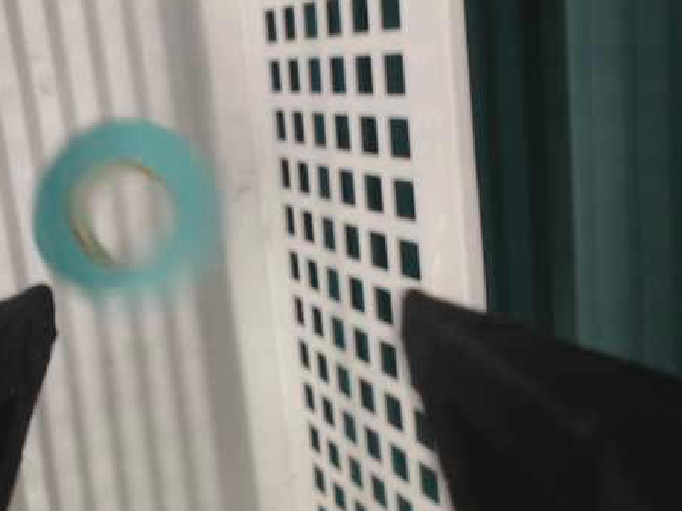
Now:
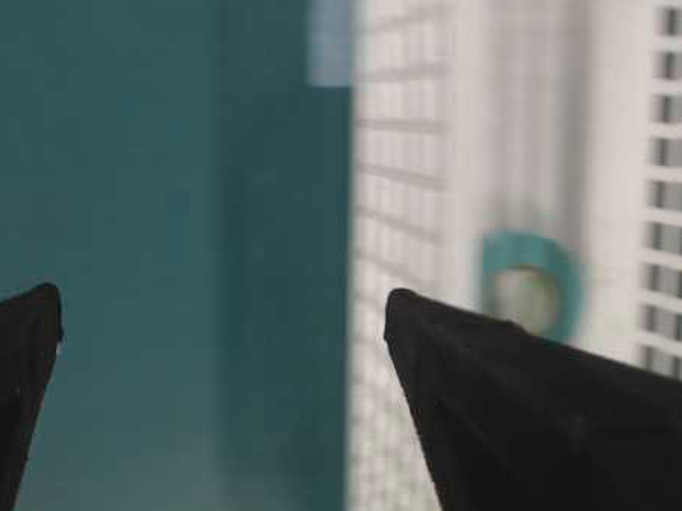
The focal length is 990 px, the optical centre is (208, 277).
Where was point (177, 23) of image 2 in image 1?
out of view
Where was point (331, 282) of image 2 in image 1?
out of view
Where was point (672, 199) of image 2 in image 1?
[281, 78]
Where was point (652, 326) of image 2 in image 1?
[293, 225]
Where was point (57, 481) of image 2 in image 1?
out of view
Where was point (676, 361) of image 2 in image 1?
[314, 262]
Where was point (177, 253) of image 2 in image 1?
out of view
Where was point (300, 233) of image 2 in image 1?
out of view
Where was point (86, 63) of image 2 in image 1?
out of view
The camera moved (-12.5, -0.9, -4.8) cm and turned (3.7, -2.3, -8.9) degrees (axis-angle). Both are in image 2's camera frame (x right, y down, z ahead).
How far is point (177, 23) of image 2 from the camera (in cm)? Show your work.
In image 1: out of view, so can't triangulate
Depth ≈ 35.0 cm
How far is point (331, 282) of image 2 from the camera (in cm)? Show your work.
In image 1: out of view, so can't triangulate
Depth ≈ 37.6 cm
